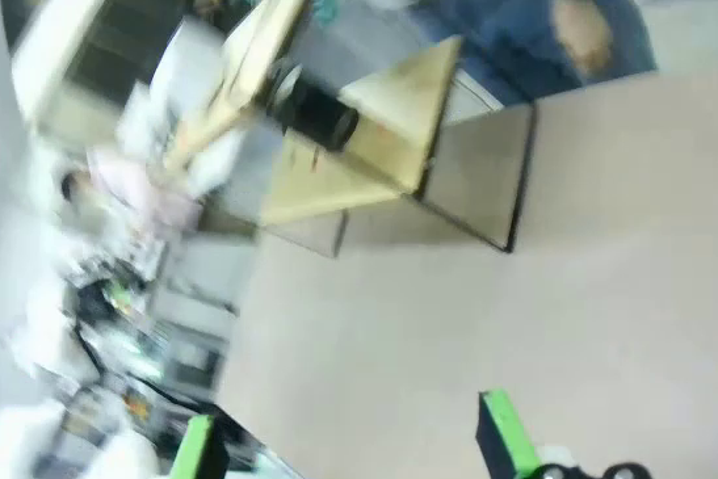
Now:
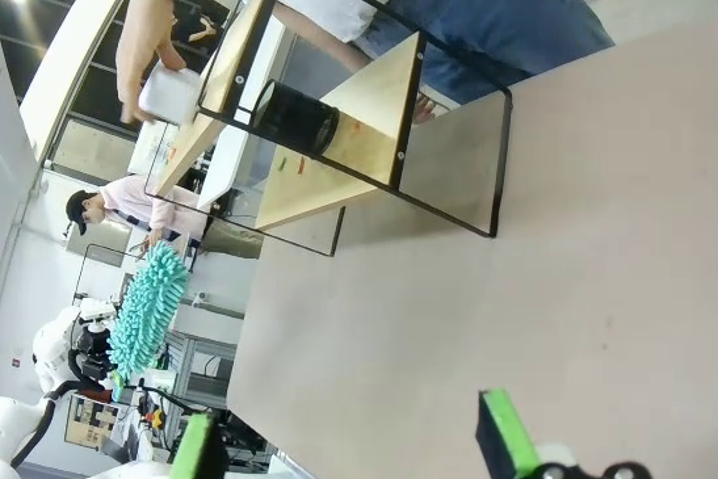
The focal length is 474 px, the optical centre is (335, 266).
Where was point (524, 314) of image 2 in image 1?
[540, 333]
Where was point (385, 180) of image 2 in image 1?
[408, 188]
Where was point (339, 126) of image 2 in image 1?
[358, 128]
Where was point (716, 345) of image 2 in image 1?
out of view
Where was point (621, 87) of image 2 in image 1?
[650, 111]
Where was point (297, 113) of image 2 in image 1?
[316, 108]
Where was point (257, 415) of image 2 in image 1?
[250, 414]
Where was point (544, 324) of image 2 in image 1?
[560, 345]
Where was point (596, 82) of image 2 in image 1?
[624, 103]
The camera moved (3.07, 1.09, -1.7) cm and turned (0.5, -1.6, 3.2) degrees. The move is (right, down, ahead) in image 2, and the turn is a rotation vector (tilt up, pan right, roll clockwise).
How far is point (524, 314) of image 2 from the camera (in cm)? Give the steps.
In image 1: (540, 333)
Lens distortion: too large to triangulate
Depth by eye ~ 46.6 cm
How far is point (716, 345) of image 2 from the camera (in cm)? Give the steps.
In image 1: out of view, so can't triangulate
Depth by eye ~ 27.8 cm
